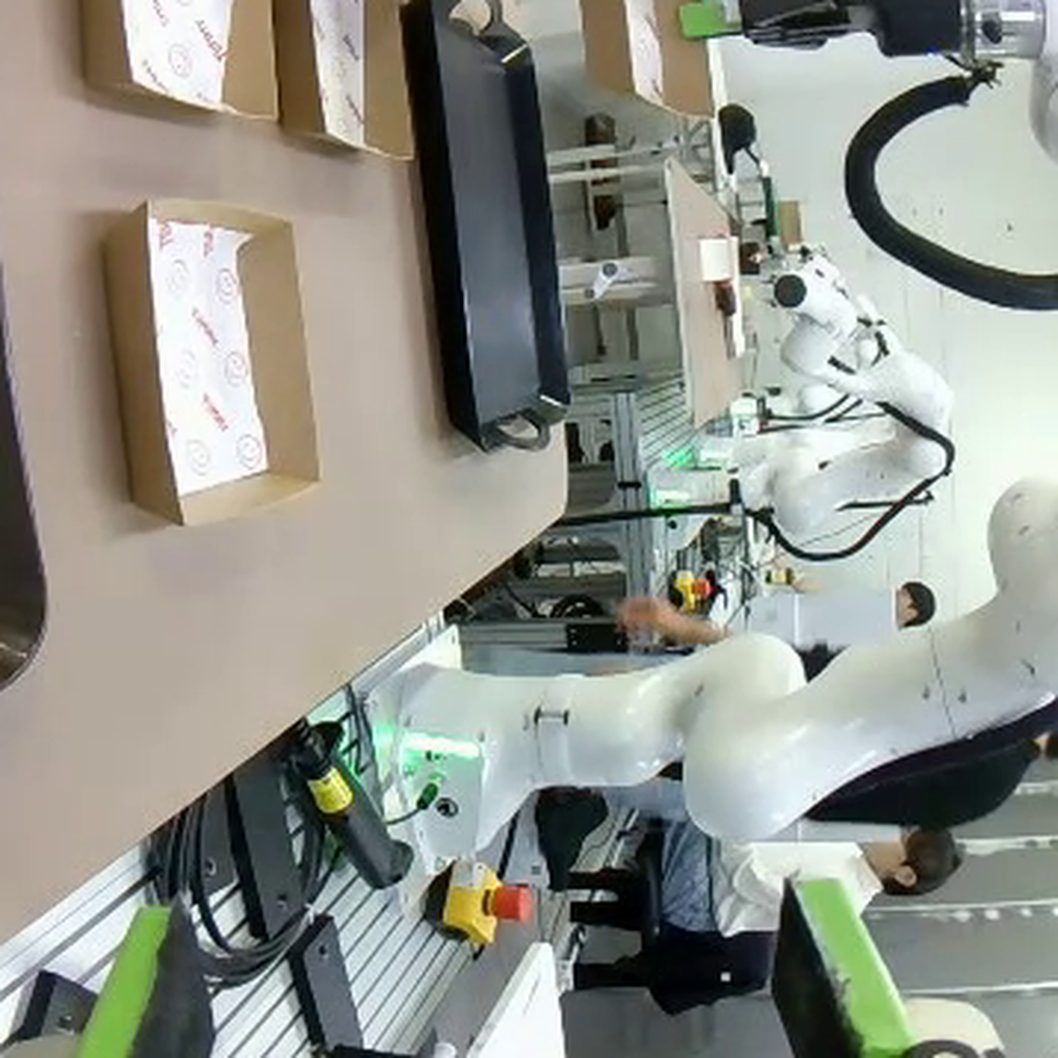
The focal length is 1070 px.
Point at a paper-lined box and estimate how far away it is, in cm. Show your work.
Pixel: (205, 276)
Edges: (193, 203), (230, 514)
Span in pixels = sqrt((230 - 193)^2 + (514 - 203)^2) = 313 px
Actual span ≈ 15.8 cm
Depth = focal length * actual span / span in pixels = 1070 * 15.8 / 313 = 54.0 cm
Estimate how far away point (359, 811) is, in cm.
90.5
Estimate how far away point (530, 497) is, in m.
1.020
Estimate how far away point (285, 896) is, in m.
0.830
